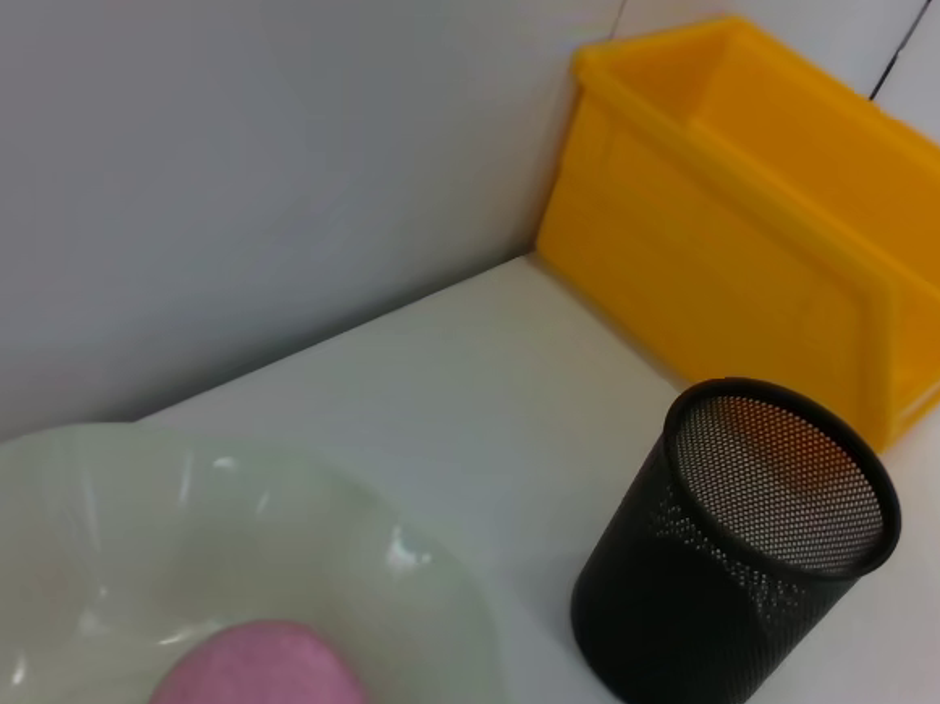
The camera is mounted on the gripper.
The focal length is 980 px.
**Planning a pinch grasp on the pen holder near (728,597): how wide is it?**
7.7 centimeters

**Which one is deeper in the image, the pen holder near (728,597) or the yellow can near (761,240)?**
the yellow can

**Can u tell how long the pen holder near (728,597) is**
12.9 centimeters

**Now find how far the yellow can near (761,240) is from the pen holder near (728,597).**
18.1 centimeters

